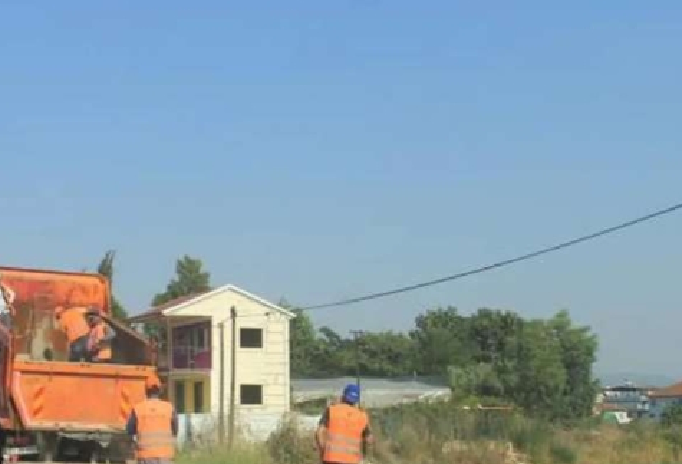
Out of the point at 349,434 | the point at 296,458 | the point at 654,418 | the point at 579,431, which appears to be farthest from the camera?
the point at 654,418

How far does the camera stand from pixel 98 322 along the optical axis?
21.6 metres

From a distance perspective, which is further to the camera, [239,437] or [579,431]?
[579,431]

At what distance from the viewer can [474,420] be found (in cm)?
3875

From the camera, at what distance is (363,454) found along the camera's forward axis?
14.6 m

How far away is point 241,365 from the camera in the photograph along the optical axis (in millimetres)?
61165

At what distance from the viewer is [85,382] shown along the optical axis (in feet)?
66.6

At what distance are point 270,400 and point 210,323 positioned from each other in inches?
190

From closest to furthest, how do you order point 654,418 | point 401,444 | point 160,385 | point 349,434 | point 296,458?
1. point 349,434
2. point 160,385
3. point 296,458
4. point 401,444
5. point 654,418

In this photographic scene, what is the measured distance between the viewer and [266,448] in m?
27.4

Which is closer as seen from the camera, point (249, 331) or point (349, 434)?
point (349, 434)

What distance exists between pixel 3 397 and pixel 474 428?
20435 mm

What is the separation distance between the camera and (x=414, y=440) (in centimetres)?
3550

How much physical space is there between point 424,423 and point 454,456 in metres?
1.31

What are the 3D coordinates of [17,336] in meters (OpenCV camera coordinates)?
(-5.51, 1.79, 20.96)

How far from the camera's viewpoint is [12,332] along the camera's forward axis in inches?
817

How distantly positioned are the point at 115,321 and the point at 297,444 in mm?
7173

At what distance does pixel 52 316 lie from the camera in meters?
21.7

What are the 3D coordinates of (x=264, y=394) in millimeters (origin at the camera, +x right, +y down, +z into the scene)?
(-3784, 8076, 61475)

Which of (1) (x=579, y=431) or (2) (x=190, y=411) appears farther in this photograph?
(2) (x=190, y=411)

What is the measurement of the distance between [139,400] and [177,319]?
42.0 metres

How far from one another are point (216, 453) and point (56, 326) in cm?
704

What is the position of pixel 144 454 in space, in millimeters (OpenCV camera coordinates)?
(-2329, 2637, 14564)
